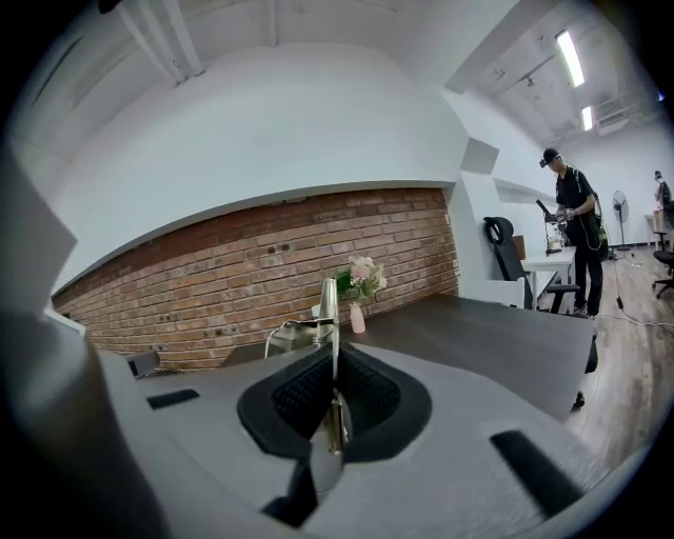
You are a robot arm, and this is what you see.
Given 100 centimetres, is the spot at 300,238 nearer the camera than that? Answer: yes
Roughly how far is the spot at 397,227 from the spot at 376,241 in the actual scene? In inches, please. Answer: It's about 6.3 inches.
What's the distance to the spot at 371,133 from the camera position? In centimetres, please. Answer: Around 70.6 centimetres.
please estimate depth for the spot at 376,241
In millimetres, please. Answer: The camera is 842 millimetres from the spot at 376,241.
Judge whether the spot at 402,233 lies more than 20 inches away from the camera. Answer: yes
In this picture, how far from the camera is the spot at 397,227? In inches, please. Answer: It's 34.2 inches away.
